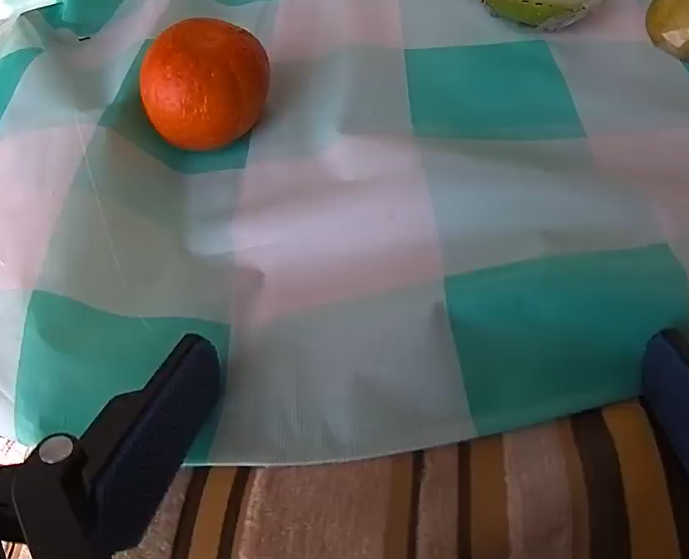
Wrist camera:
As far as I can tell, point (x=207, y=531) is 9.6 centimetres from the camera.
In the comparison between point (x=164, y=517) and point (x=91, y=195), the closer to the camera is point (x=164, y=517).
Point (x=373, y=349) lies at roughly 11.2 centimetres from the camera.
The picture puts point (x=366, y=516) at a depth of 9.4 centimetres.
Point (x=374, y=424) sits 10.4 centimetres from the camera.
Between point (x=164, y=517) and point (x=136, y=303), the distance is 5.6 centimetres.
